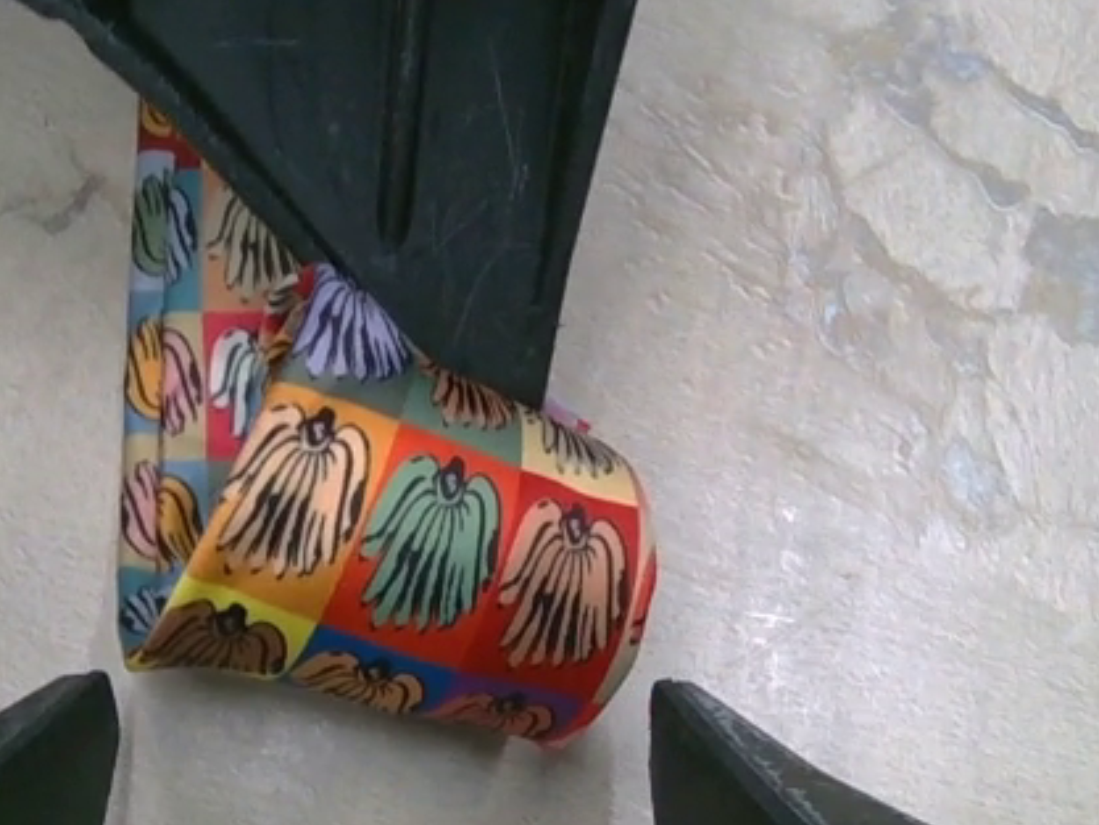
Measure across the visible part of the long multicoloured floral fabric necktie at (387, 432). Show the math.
Actual size ≈ 7.4 cm
Edge pixels: (125, 384), (636, 479)
Apparent size = √((636 - 125)² + (479 - 384)²) = 520 px
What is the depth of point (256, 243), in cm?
15.2
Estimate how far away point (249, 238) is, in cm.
15.3
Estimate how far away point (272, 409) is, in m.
0.13
